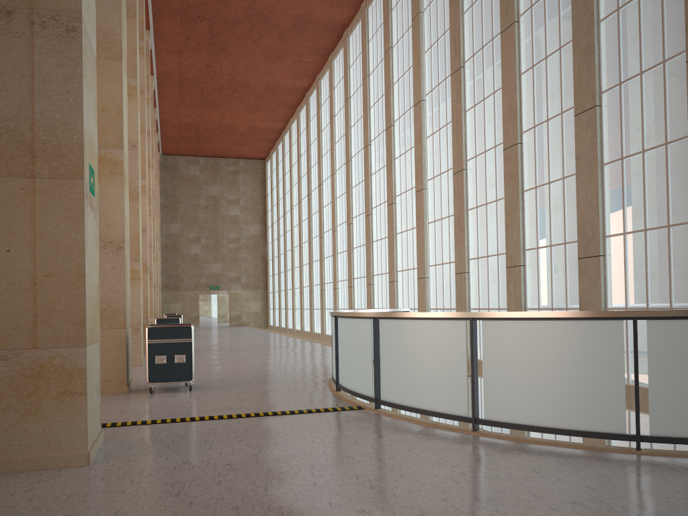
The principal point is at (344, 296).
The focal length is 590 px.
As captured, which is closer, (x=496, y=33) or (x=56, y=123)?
(x=56, y=123)

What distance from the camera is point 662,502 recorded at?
5.57 metres

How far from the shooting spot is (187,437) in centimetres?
880

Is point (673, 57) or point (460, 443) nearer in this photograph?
point (460, 443)

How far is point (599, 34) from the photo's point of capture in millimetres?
13875

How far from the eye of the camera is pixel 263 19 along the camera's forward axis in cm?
3193

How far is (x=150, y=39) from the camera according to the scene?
109ft

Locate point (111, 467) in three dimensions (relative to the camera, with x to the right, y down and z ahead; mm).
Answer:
(-2808, 2060, 7193)

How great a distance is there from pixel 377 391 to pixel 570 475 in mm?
4617

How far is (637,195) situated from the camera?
506 inches

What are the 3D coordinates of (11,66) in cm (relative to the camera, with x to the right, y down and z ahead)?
(-402, -279, 718)

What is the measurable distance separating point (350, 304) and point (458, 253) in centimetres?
1325

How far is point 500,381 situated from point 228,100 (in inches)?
1598

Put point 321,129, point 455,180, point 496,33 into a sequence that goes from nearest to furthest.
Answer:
point 496,33, point 455,180, point 321,129

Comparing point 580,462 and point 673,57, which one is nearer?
point 580,462

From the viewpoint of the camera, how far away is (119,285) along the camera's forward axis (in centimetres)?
1364

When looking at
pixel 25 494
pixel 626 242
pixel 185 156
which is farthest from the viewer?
pixel 185 156

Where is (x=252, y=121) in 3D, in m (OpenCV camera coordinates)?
(-7.63, -14.55, 49.44)

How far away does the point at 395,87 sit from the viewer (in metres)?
26.5

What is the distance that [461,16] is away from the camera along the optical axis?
2026 cm

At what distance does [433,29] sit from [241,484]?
68.4ft

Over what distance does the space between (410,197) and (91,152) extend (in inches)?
718

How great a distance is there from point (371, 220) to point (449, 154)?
872cm
